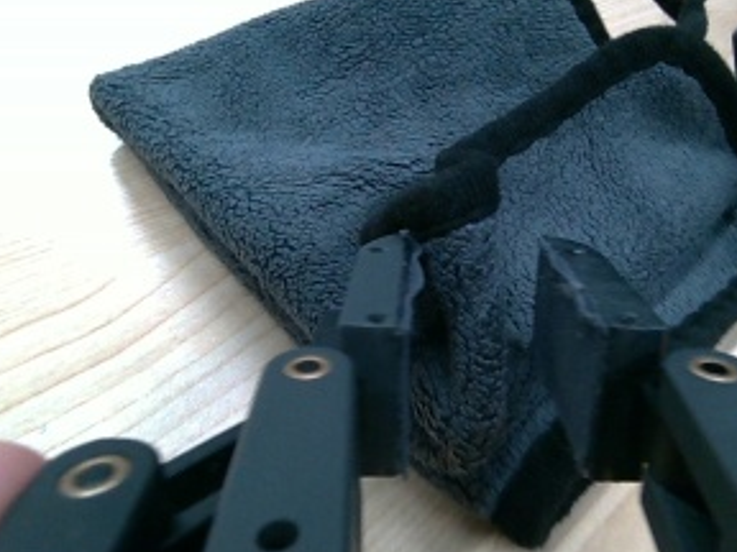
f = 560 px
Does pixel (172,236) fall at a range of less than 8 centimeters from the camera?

Nope.

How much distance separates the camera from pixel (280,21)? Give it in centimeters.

About 17.7 centimeters.

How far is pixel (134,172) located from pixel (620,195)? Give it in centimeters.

About 14.6 centimeters.

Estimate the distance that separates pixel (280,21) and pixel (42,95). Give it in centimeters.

About 8.4 centimeters.

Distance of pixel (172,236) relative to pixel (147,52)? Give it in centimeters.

About 9.5 centimeters.

